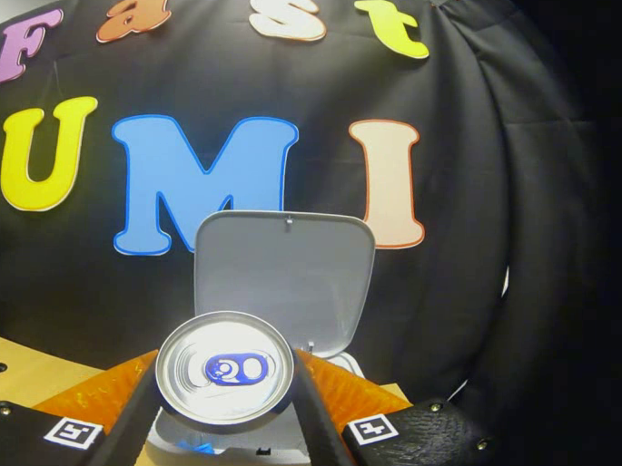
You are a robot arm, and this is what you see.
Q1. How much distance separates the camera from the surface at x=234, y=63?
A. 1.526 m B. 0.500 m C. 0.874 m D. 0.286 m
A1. B

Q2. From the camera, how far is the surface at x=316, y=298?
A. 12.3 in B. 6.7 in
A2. A

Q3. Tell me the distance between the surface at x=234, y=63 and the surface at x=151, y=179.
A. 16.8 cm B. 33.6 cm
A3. B

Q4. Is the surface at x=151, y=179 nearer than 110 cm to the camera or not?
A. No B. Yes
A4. B

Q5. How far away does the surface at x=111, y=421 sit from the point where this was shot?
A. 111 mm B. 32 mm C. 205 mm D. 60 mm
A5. D

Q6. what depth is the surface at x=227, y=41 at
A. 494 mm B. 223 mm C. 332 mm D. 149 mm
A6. A

